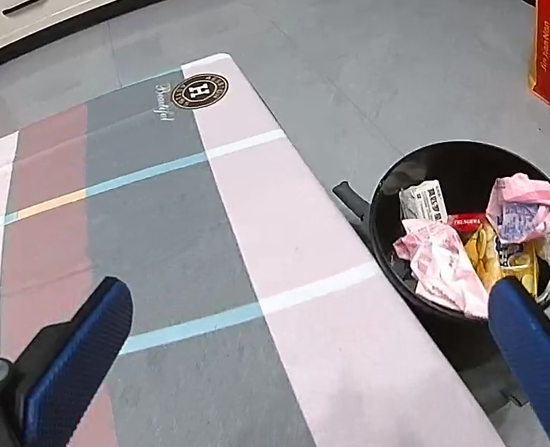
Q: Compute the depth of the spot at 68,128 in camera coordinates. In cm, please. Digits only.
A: 57.4
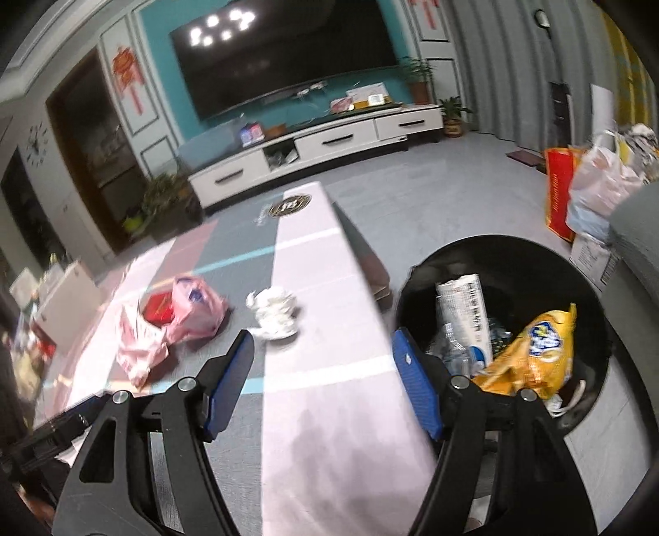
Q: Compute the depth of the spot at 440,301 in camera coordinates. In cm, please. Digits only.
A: 25.7
